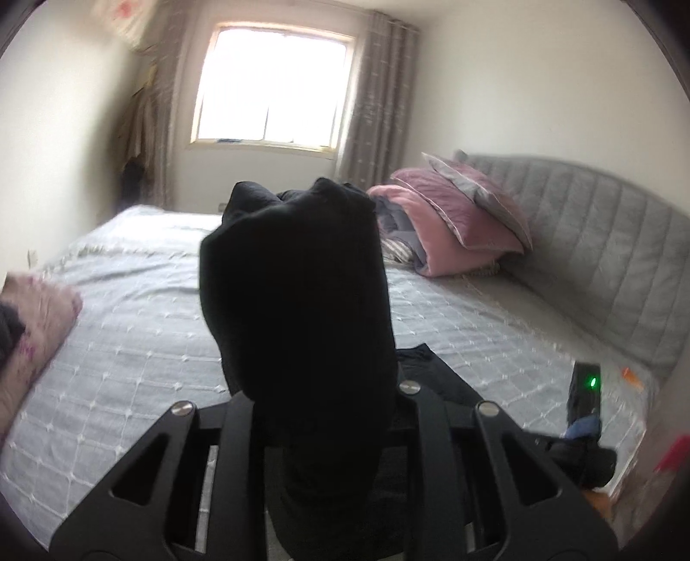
The point at (531, 204) vs the point at (537, 398), which is nearer the lens?
1. the point at (537, 398)
2. the point at (531, 204)
=> 1
Determine the distance from the point at (531, 204) to the point at (356, 162).
1. 1614mm
2. 776mm
=> 1
How far apart, point to point, are the point at (139, 243) and the point at (537, 398)?
1. 1329mm
2. 1994mm
=> 1
How far back from the lens is the point at (493, 214)?
1. 917mm
2. 441mm
=> 1
